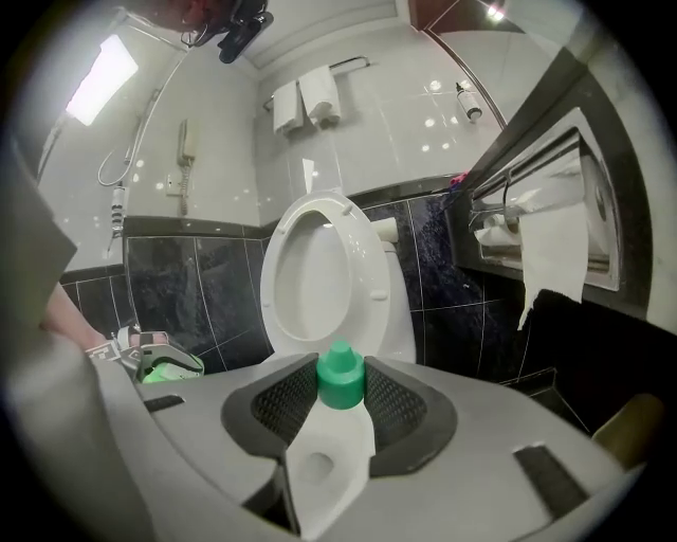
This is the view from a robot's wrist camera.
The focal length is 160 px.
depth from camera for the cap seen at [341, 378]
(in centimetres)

~9.1 centimetres

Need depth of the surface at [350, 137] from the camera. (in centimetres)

~54.4 centimetres

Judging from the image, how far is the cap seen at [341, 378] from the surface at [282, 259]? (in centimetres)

~37.1 centimetres

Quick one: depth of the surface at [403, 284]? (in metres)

~0.477 metres

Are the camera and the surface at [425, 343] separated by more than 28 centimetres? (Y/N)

Y

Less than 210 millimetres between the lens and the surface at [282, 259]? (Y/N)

N

